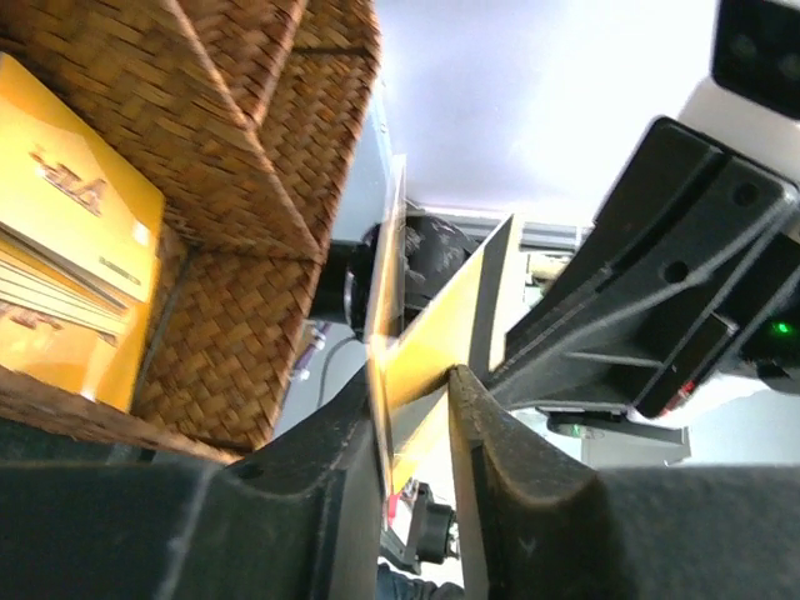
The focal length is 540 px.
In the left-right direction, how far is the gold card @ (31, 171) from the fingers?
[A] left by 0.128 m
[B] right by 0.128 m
[A] left by 0.128 m
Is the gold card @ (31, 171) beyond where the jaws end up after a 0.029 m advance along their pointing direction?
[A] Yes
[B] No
[A] Yes
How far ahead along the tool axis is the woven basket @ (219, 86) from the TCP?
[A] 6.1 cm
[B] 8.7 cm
[B] 8.7 cm
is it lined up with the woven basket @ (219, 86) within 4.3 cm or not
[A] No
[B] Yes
[A] No
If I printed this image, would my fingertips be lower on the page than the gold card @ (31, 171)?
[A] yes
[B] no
[A] yes
